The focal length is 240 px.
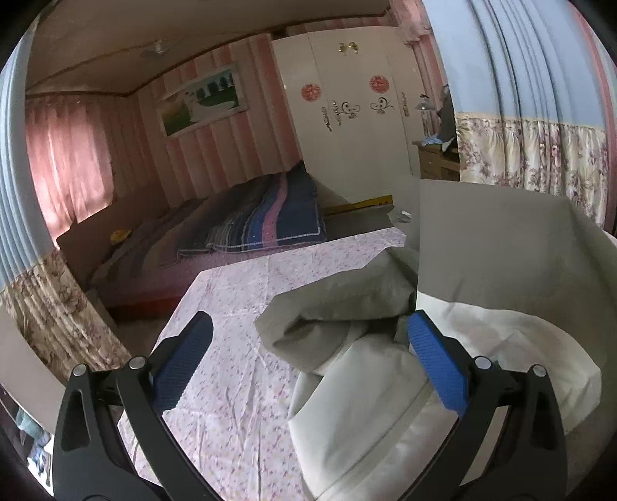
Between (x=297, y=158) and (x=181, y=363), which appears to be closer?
(x=181, y=363)

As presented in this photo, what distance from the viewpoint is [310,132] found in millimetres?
2356

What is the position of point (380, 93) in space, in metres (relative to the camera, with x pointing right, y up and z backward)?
(0.777, 1.680, -2.143)

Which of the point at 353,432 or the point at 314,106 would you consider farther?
the point at 314,106

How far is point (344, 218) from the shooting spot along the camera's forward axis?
2572mm

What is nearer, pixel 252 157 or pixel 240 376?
pixel 240 376

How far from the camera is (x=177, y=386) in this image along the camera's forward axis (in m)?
0.067

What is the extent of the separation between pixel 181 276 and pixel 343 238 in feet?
4.247

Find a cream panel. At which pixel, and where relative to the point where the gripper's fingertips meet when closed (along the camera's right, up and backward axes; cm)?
(386,385), offset (6.1, -7.6, -2.8)

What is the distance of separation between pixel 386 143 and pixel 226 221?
75.65 inches

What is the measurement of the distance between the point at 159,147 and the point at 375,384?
3.845 m

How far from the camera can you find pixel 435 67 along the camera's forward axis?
5.767 ft

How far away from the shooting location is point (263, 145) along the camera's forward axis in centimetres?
293.0

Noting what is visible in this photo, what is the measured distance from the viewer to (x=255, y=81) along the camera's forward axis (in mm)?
2518

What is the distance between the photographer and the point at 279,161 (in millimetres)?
3037

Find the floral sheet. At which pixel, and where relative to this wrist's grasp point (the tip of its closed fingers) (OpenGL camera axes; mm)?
[239,347], offset (-99, -109, -178)

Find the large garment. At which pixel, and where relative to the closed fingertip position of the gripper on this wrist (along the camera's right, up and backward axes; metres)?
[482, 247], offset (0.126, 0.034, -0.009)

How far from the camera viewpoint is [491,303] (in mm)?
130

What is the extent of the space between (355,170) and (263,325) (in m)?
2.582

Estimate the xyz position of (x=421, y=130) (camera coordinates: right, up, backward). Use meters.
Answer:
(1.290, 1.345, -2.290)
